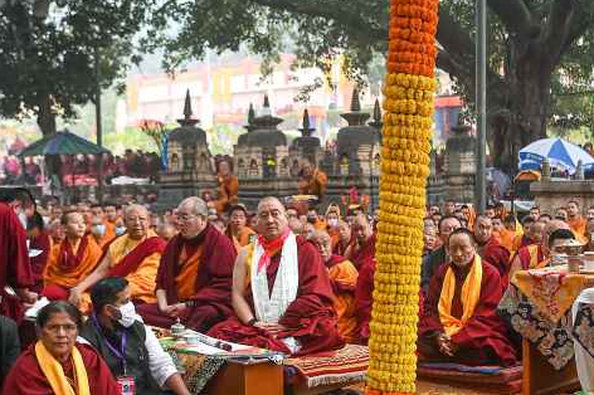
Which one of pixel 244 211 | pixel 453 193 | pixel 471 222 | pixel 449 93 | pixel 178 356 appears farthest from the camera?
pixel 449 93

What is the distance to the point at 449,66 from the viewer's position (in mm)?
23915

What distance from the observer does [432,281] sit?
8.53m

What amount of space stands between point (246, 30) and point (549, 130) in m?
10.7

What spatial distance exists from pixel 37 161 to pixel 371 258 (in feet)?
118

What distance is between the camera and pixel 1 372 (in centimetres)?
611

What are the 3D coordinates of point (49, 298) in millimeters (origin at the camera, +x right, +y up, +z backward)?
(-2402, -991, -9711)

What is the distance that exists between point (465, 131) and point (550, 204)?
727 cm

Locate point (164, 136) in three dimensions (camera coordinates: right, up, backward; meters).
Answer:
(-3.79, 1.74, -28.64)

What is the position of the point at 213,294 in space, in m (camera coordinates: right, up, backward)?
(-0.68, -0.80, -8.07)

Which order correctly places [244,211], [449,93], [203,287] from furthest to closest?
[449,93] → [244,211] → [203,287]

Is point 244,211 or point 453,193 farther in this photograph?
point 453,193

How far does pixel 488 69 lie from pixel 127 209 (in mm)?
15222

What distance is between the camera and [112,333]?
6395 mm

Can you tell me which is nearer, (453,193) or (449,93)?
(453,193)

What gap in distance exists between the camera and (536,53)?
21.4 metres

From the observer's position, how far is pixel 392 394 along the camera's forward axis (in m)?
4.81

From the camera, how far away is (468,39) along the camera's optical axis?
23231 millimetres

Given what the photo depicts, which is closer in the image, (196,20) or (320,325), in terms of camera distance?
(320,325)

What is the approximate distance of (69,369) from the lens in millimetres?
5258

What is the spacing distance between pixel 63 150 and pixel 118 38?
24.7 ft

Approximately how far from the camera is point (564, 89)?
28.6 meters

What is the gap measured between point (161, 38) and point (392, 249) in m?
23.6
